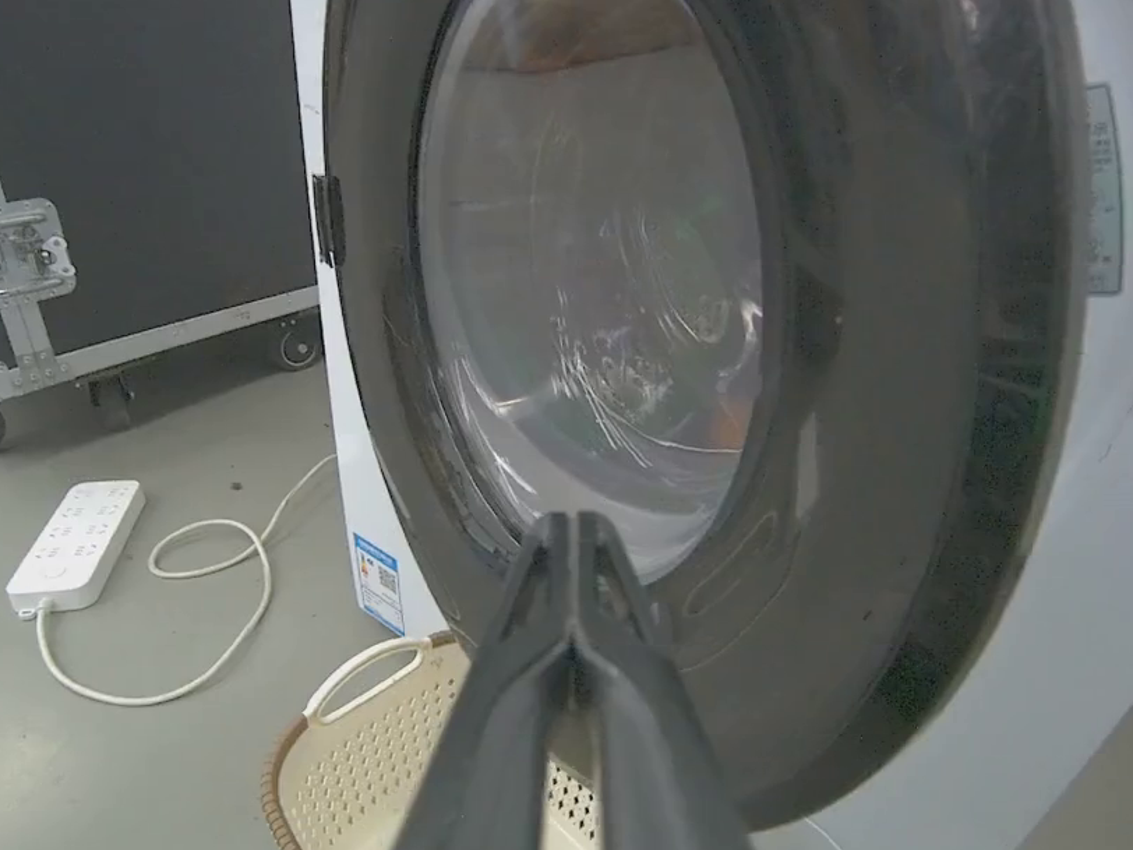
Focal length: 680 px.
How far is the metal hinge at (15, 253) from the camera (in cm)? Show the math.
Physical span ≈ 12.1 cm
Opposite edges: (2, 207), (30, 301)
Span in the image = √((30 - 2)² + (301 - 207)²) = 98 px
Distance = focal length × physical span / span in the image = 680 × 12.1 / 98 = 84.0 cm
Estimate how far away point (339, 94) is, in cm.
43.8
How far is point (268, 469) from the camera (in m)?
1.084
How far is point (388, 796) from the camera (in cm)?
60.9
